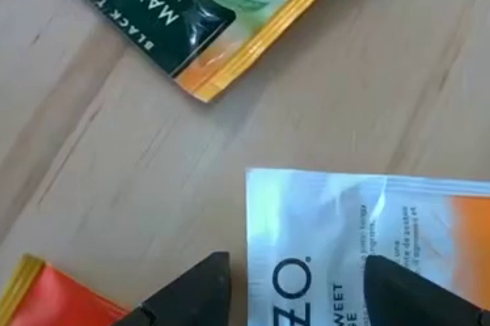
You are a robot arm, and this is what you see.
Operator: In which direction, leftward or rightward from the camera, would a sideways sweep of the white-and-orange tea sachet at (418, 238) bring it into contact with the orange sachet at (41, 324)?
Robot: Leftward.
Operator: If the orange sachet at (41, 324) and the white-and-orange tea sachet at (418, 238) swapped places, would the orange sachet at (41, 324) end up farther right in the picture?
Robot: Yes.
